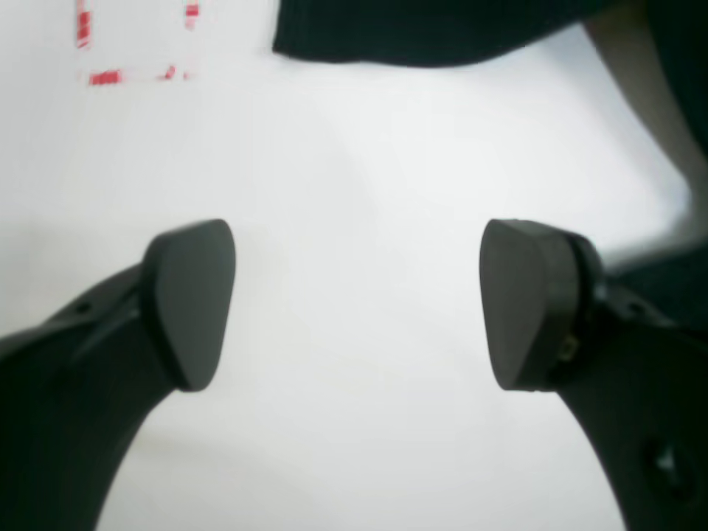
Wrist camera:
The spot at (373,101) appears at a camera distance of 0.226 metres.
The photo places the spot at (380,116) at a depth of 0.224 metres.
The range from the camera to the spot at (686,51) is 0.184 metres.
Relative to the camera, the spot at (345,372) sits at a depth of 0.222 metres.
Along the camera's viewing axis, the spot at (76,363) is 0.064 metres out.
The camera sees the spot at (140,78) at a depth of 0.258 metres.
